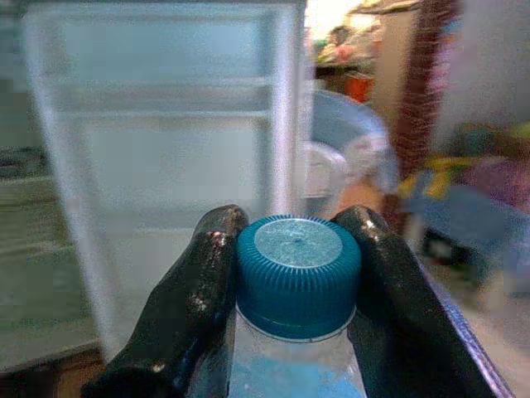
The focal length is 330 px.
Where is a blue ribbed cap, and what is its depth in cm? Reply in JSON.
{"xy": [299, 264], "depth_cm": 7.1}
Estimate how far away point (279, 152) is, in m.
0.529
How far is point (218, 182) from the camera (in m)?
0.600
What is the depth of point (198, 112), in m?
0.509
